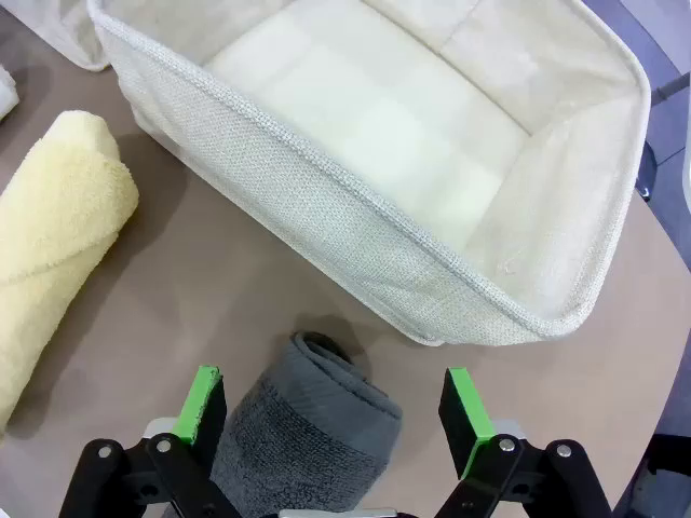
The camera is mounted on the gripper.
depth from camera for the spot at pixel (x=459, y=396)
In camera coordinates, the spot at pixel (x=459, y=396) has a depth of 114 millimetres.

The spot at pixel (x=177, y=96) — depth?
The distance from the camera to the spot at pixel (x=177, y=96) is 142 millimetres.

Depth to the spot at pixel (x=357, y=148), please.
Judging by eye, the spot at pixel (x=357, y=148) is 260 millimetres from the camera.

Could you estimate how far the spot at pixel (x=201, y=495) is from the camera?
The spot at pixel (x=201, y=495) sits 70 millimetres from the camera.

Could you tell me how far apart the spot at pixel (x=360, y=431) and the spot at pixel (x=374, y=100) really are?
As the crow flies, the spot at pixel (x=360, y=431) to the spot at pixel (x=374, y=100) is 222 millimetres.

